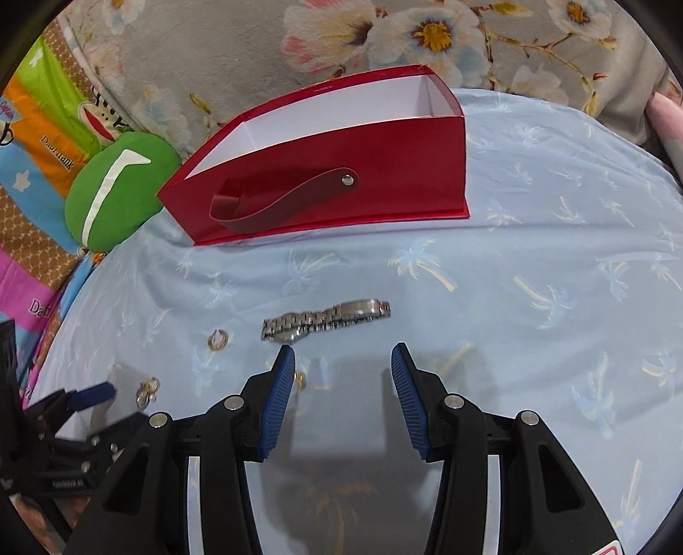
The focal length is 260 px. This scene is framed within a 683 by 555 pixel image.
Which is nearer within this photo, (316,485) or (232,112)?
(316,485)

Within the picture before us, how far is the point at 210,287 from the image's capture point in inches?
9.24

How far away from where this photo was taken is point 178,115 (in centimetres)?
42.2

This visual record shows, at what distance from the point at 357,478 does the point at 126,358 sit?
10.24 inches

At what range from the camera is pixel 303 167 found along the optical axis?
198mm

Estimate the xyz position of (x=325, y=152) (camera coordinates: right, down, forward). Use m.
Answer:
(-0.013, -0.102, 0.183)

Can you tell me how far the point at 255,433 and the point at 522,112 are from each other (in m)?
0.484

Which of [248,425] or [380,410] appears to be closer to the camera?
[248,425]

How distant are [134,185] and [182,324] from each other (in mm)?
511

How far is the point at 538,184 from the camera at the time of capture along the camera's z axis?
21.7 cm

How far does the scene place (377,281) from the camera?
187 millimetres

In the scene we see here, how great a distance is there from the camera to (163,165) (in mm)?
496

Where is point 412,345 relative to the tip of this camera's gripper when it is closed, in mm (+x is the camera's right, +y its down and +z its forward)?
(39, -2, 20)

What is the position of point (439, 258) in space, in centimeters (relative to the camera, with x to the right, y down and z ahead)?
(7.1, -2.1, 18.6)

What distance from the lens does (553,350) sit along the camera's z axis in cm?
11.8

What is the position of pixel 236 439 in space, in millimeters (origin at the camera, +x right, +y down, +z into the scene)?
(-32, 45, 65)

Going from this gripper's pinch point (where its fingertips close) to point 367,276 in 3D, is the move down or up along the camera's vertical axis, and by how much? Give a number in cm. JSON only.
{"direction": "up", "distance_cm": 4.5}

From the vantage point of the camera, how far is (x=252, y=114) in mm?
369

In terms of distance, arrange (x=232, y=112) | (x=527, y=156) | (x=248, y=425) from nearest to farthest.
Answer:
1. (x=248, y=425)
2. (x=527, y=156)
3. (x=232, y=112)

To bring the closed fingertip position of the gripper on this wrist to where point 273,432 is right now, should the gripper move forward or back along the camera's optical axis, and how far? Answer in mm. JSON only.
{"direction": "back", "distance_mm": 52}

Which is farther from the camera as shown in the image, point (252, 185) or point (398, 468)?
point (252, 185)

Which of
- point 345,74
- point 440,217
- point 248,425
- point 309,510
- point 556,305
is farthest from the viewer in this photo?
point 345,74

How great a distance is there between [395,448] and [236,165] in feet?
0.783

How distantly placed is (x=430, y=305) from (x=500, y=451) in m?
0.110

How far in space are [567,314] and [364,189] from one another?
0.182 metres

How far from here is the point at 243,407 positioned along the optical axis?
74 mm

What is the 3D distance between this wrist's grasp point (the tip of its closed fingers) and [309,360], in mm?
40
